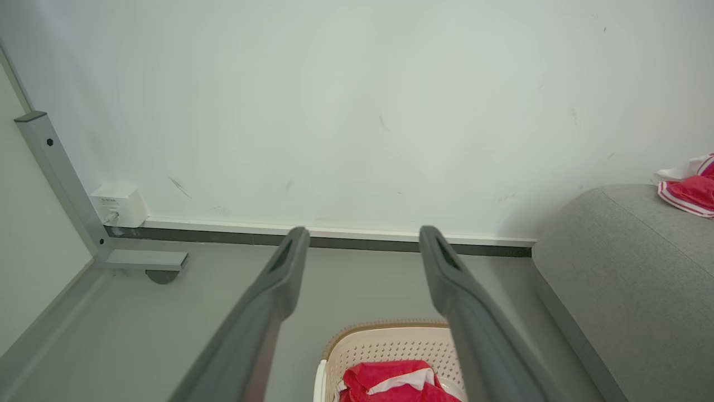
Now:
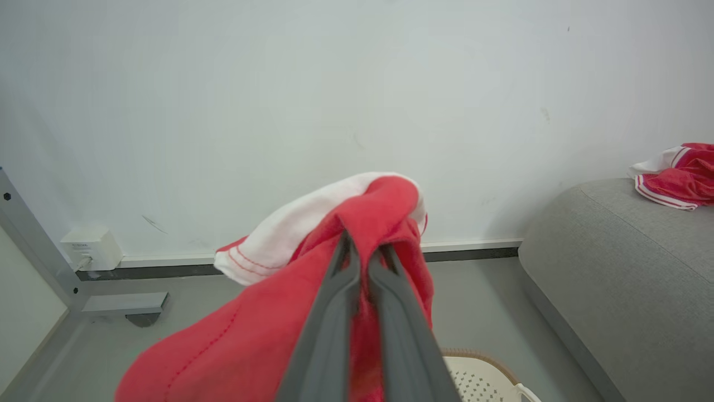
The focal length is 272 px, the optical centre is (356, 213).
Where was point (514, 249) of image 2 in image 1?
[527, 249]
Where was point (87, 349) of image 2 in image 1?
[107, 298]
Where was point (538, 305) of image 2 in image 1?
[547, 304]
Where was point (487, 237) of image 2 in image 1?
[500, 234]
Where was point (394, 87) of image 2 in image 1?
[425, 72]
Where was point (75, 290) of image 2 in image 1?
[101, 241]
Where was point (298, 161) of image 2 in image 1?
[324, 138]
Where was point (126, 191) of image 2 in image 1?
[158, 152]
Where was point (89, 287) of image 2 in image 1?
[113, 242]
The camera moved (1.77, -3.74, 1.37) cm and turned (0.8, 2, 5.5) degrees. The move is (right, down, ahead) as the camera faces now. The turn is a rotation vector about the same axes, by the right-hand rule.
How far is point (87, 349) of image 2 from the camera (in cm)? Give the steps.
Same point in image 1: (107, 298)
Lens distortion: too large to triangulate
Depth: about 54.3 cm
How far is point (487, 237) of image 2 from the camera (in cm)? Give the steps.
Same point in image 1: (500, 234)
Lens distortion: small
Without the rotation = (500, 234) rotated by (-0.8, -2, -5.5) degrees = (490, 224)
Disparity in y = 224 - 237 = -13 px
Pixels from centre = 224 - 213 = 11 px
Depth = (focal length * move down - pixels from centre * move ahead) / disparity = (272 * (-3.74) - 11 * 1.37) / (-13) = (-1017.28 - 15.07) / (-13) = -1032.35 / (-13) = 79.4 cm
